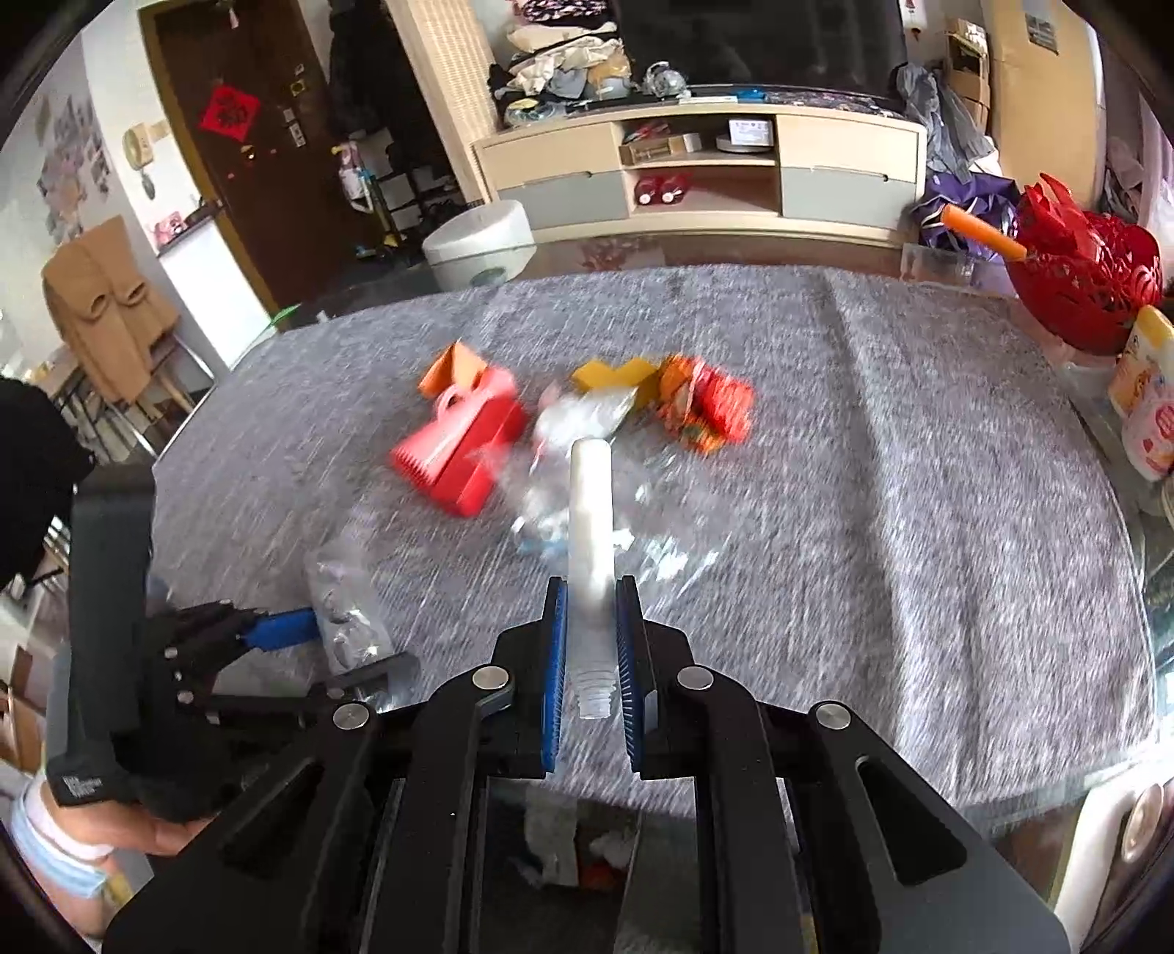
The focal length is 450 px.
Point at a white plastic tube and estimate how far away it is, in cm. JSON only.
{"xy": [593, 558], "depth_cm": 12.0}
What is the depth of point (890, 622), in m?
0.153
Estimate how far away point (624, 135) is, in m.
1.161
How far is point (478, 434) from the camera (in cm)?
25.7
